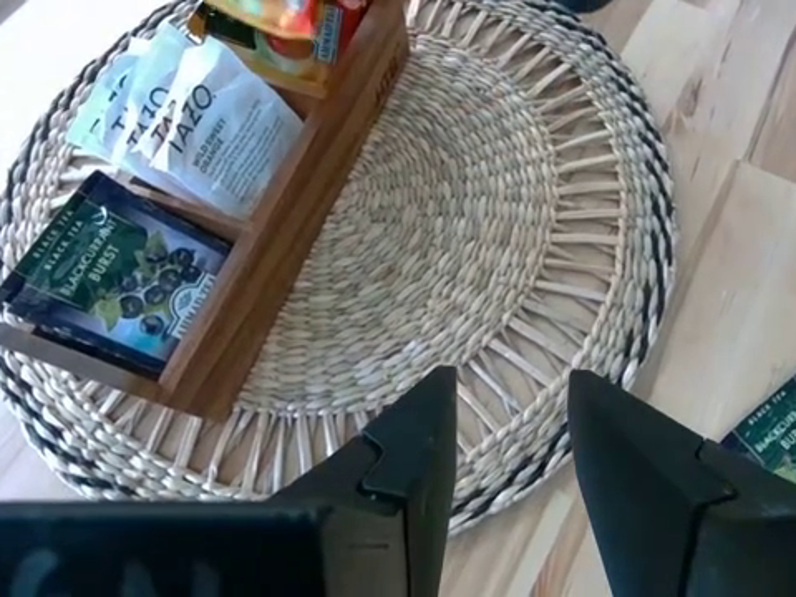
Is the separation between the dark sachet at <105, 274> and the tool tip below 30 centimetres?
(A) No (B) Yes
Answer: B
